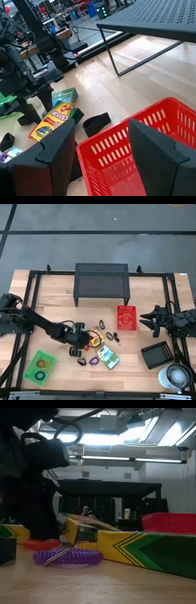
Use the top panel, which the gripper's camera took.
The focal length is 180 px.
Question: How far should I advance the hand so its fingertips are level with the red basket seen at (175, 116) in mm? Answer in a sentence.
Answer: Projected onto the approach axis, the distance from the fingertips to the red basket seen at (175, 116) comes to 125 mm.

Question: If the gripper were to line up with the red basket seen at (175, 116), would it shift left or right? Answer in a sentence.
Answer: Relative to the end effector, the red basket seen at (175, 116) falls on the right.

